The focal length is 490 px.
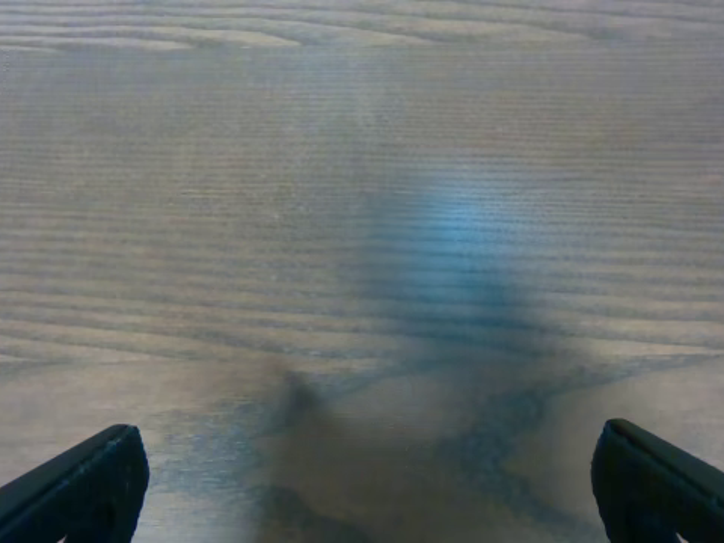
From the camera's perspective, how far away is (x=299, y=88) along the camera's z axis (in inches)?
9.92

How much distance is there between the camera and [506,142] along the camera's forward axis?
232 millimetres

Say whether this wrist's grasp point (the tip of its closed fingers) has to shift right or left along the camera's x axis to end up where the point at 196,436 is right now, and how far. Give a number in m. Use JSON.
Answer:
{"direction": "left", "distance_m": 0.057}

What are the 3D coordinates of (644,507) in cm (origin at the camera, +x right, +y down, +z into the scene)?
(4.1, 3.4, 7.0)

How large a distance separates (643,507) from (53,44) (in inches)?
13.26

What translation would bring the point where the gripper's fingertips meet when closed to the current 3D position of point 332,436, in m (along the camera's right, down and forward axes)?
(-0.009, 0.024, 0.075)

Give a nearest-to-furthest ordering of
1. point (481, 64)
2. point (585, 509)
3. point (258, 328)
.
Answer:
point (585, 509) → point (258, 328) → point (481, 64)

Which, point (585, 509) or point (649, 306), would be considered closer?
point (585, 509)

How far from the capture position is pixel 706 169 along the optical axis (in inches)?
8.71

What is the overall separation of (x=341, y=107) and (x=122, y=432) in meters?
0.194

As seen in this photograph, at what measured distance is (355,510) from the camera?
159 mm

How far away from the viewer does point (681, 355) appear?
0.181 m

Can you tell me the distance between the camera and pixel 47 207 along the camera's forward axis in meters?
0.220

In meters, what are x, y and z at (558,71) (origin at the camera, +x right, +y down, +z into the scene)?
(0.103, -0.104, 0.254)

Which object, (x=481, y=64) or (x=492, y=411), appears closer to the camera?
(x=492, y=411)

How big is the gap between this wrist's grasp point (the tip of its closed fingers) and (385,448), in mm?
78

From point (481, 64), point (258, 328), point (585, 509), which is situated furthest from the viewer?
point (481, 64)

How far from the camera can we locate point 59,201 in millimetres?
221

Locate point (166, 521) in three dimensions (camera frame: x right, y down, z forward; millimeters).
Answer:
(-64, 82, 159)

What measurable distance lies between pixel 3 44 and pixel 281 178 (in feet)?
0.636

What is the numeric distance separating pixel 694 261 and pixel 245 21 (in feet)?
0.850

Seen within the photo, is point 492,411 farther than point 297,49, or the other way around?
point 297,49

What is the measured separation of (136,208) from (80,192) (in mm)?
30

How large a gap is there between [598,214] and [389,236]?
91 millimetres

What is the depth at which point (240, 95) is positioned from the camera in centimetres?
25.1

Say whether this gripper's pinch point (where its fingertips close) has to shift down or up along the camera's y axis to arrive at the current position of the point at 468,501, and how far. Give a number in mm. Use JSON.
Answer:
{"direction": "down", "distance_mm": 41}

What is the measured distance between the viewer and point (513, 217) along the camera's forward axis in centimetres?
21.1
